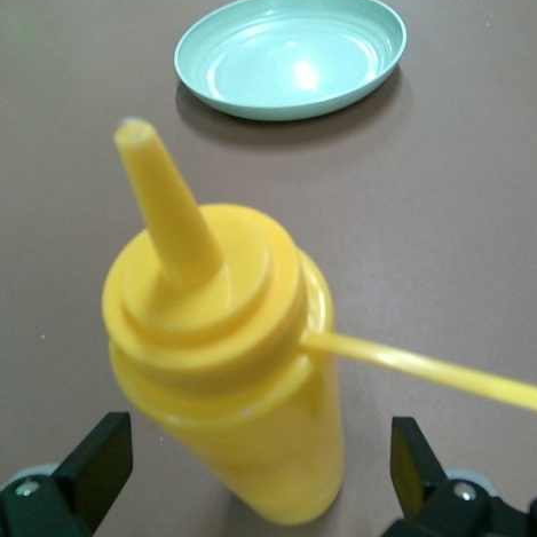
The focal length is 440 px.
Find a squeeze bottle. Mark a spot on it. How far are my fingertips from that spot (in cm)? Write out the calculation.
Where the fingertips would meet: pixel (265, 425), depth ≈ 16.4 cm
Squeeze bottle: pixel (226, 366), depth ≈ 7.0 cm
Ahead = object depth − fingertip depth = 7.0 − 16.4 = -9.4 cm
Right of the fingertips ≈ 0.0 cm
Down from the fingertips ≈ -4.3 cm
Straight-line distance = √(ahead² + right² + down²) = √((-9.4)² + 0.0² + (-4.3)²) = 10.3 cm
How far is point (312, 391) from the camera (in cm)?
8.7
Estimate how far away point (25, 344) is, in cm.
25.2
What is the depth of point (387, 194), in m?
0.293
